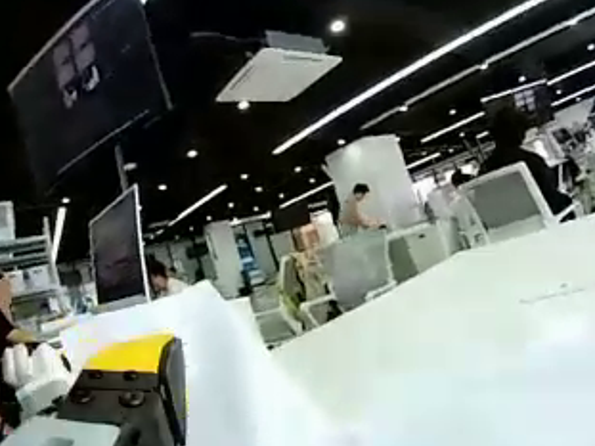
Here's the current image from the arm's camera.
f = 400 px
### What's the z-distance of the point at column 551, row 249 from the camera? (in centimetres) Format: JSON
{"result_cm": 71}

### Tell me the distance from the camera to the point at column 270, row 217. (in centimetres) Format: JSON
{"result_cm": 556}

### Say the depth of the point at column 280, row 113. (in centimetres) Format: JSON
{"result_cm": 506}

